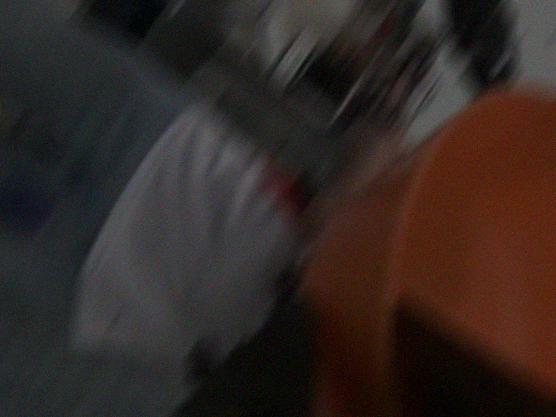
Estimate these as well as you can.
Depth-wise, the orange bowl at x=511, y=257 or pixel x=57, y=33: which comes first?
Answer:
The orange bowl at x=511, y=257.
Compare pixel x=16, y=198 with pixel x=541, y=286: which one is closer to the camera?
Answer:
Pixel x=541, y=286.
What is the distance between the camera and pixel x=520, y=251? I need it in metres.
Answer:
0.162 meters.
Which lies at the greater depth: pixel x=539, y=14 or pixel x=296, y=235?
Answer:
Pixel x=539, y=14.
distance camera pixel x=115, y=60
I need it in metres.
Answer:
0.798 meters.
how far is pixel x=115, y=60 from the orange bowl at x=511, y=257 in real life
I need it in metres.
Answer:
0.752 meters.
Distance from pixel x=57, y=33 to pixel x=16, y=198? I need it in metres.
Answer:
0.269 meters.
